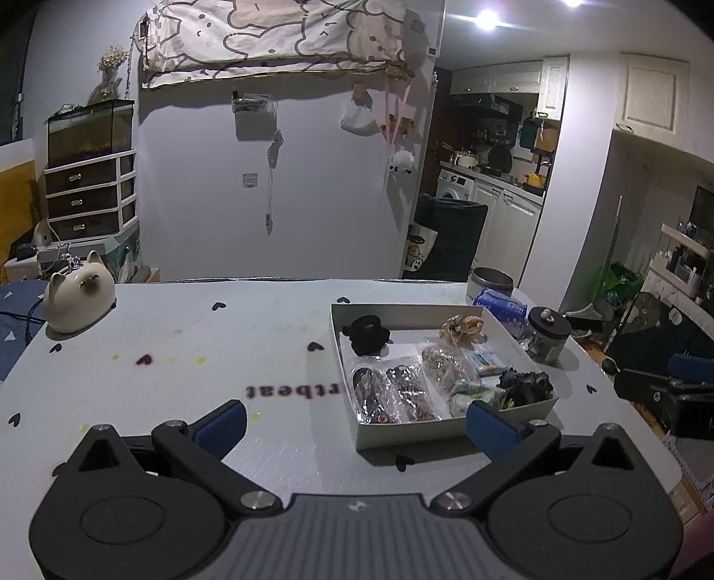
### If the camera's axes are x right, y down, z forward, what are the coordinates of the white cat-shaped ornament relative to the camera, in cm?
(-53.4, -5.6, 47.4)

